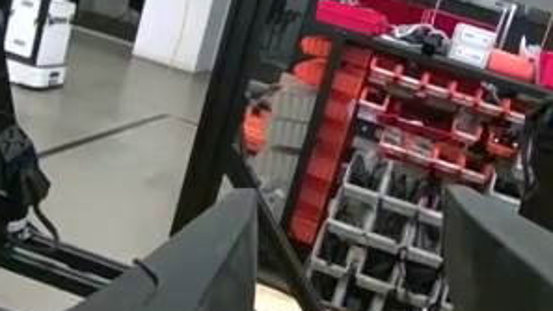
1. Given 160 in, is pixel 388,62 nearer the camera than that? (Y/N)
Y
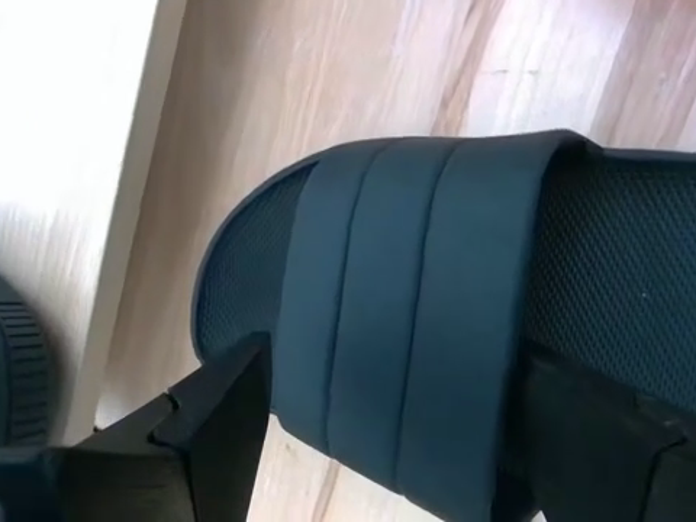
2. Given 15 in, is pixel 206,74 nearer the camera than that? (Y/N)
Y
